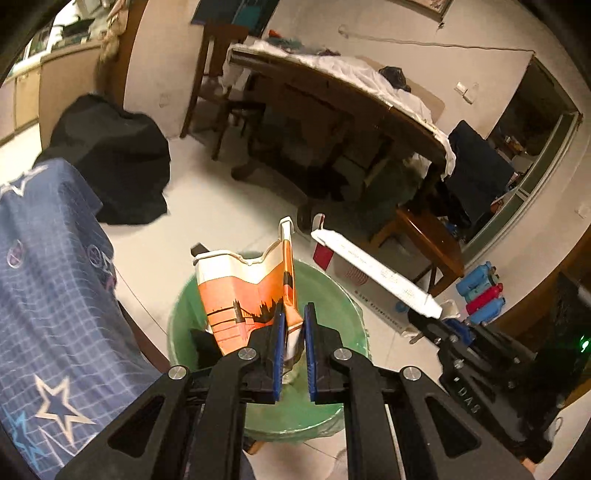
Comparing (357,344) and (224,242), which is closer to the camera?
(357,344)

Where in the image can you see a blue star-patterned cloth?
(55, 295)

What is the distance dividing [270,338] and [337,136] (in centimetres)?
79.8

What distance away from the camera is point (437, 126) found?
3.916 feet

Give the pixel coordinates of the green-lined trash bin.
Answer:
(332,295)

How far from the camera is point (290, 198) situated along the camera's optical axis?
1.324 m

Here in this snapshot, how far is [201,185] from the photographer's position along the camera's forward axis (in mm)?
1118

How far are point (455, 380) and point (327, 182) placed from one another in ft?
4.029

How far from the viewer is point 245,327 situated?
0.115 metres

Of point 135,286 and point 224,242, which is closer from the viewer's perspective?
point 135,286

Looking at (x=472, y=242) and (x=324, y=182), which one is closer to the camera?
(x=324, y=182)

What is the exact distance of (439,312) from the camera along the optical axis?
15.3cm

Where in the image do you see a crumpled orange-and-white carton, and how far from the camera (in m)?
(248, 292), 0.125 m

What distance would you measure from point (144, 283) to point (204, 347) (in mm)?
575

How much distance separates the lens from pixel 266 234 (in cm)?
105.5

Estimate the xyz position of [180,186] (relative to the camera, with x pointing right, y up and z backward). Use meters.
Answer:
(-0.604, 0.347, -1.055)

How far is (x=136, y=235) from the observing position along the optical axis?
0.780 metres

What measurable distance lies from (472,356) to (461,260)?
96.5 centimetres

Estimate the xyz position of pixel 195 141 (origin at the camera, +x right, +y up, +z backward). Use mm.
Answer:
(-727, 805, -1402)

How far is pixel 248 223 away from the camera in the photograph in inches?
41.74
